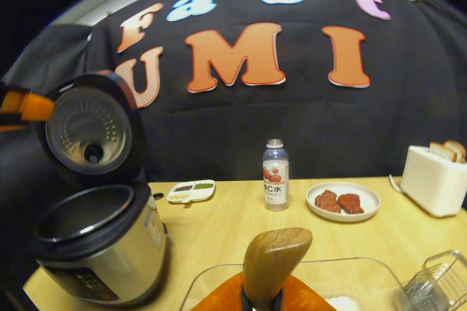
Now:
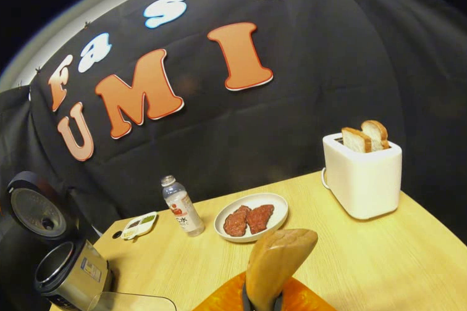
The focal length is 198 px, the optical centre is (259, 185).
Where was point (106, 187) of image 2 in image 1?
[151, 144]
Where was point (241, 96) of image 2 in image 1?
[337, 91]
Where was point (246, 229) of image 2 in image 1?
[341, 210]
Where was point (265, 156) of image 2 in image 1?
[344, 151]
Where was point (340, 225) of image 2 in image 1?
[417, 219]
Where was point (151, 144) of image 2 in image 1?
[232, 108]
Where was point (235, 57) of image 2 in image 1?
[343, 56]
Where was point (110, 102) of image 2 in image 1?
[200, 54]
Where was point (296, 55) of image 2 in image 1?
[391, 72]
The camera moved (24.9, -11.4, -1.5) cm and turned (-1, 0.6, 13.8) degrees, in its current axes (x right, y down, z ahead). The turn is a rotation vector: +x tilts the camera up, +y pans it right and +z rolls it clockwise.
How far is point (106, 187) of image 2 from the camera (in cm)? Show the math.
Match in image 1: (151, 144)
Lens distortion: too large to triangulate
Depth by eye ≈ 79.7 cm
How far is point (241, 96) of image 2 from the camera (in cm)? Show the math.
Match in image 1: (337, 91)
Lens distortion: too large to triangulate
Depth by eye ≈ 60.7 cm
